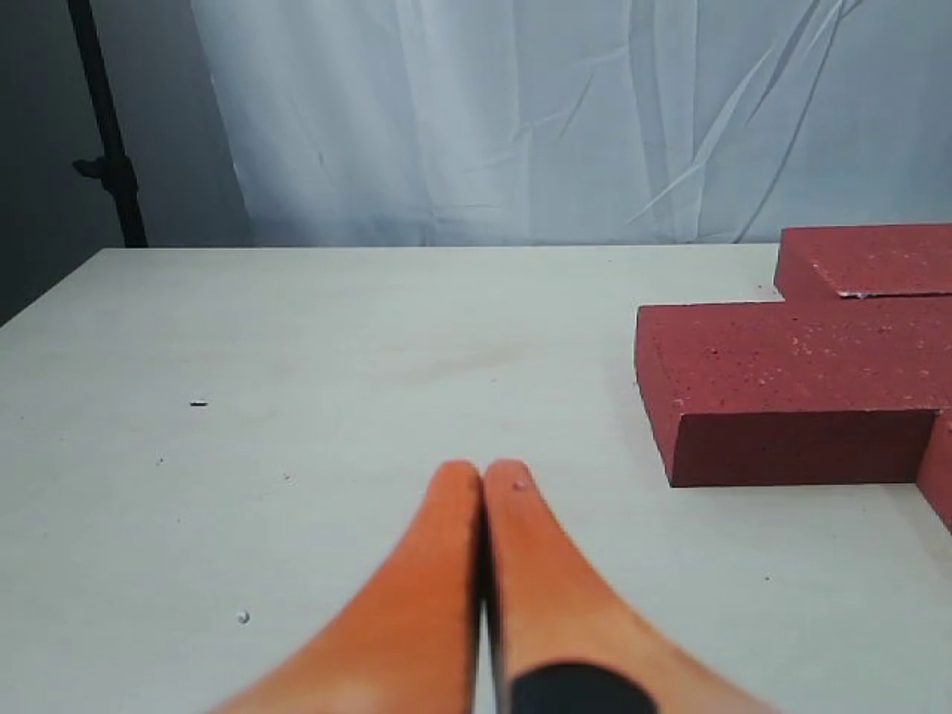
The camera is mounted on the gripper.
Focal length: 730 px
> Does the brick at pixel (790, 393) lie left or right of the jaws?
Right.
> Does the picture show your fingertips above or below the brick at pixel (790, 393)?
Below.
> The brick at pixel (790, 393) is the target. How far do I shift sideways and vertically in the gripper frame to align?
Right: 16.2 centimeters, then down: 9.6 centimeters.
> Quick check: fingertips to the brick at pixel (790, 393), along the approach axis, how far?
24.5 centimeters.
